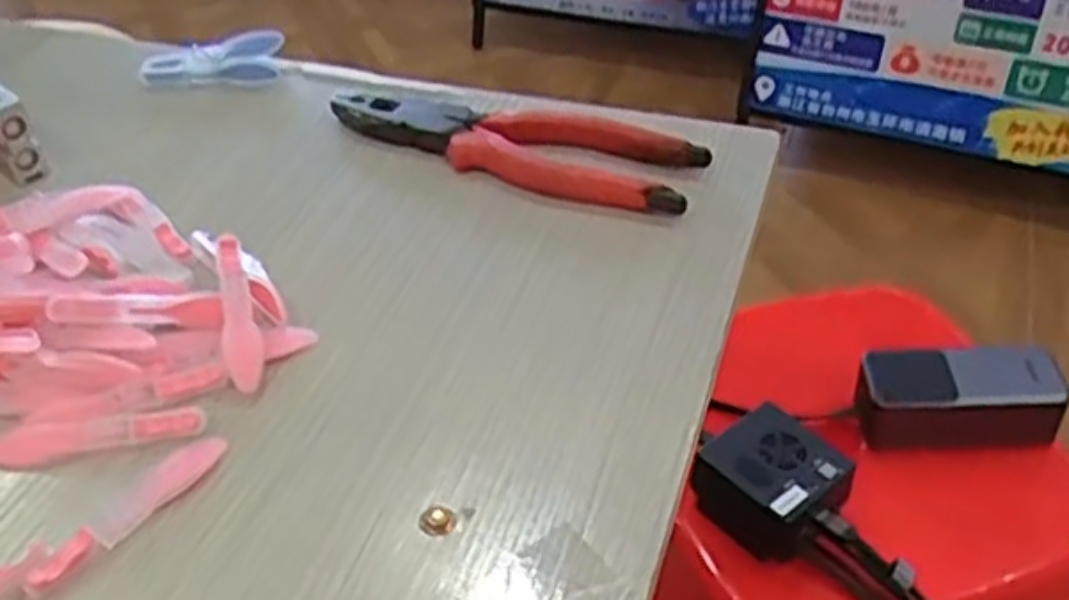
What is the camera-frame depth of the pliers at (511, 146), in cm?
50.2
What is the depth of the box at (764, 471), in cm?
65.8
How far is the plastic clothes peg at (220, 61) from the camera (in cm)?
57.5
